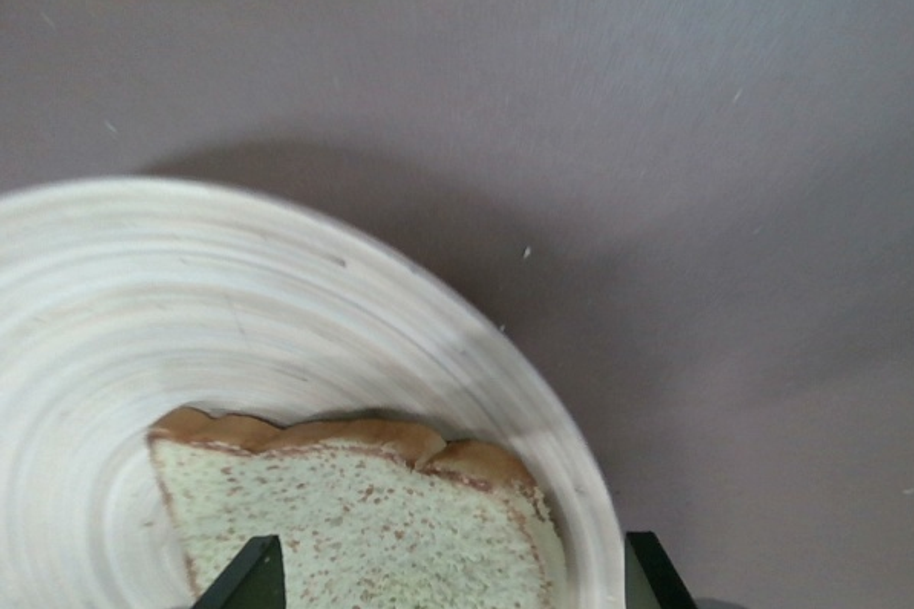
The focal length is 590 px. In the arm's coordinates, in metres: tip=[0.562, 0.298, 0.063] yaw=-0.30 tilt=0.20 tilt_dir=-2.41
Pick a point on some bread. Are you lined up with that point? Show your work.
Bread: pixel (423, 556)
Spot straight below the gripper: (465, 500)
Gap right in the image ~ -0.015 m
Gap up in the image ~ -0.025 m
Image right, in the arm's axes = (cos(yaw), sin(yaw)) = (cos(-0.30), sin(-0.30)) = (0.955, -0.296)
Image up, in the arm's axes = (-sin(yaw), cos(yaw)) = (0.296, 0.955)
Move = gap right * image right + gap up * image up = -0.015 * (0.955, -0.296) + (-0.025) * (0.296, 0.955) = (-0.022, -0.019) m
New position = tip + move = (0.562, 0.298) + (-0.022, -0.019) = (0.540, 0.279) m
Length of the move = sqrt((-0.022)**2 + (-0.019)**2) = 0.029 m
Lined up (within 0.02 m)? 0.029 >= 0.02, so no
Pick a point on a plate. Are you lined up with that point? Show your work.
Plate: pixel (158, 296)
Spot straight below the gripper: (465, 500)
Gap right in the image ~ -0.100 m
Gap up in the image ~ 0.062 m
Image right, in the arm's axes = (cos(yaw), sin(yaw)) = (cos(-0.30), sin(-0.30)) = (0.955, -0.296)
Image up, in the arm's axes = (-sin(yaw), cos(yaw)) = (0.296, 0.955)
Move = gap right * image right + gap up * image up = -0.100 * (0.955, -0.296) + 0.062 * (0.296, 0.955) = (-0.077, 0.089) m
New position = tip + move = (0.562, 0.298) + (-0.077, 0.089) = (0.485, 0.387) m
Length of the move = sqrt((-0.077)**2 + 0.089**2) = 0.118 m
Lined up (within 0.02 m)? 0.118 >= 0.02, so no
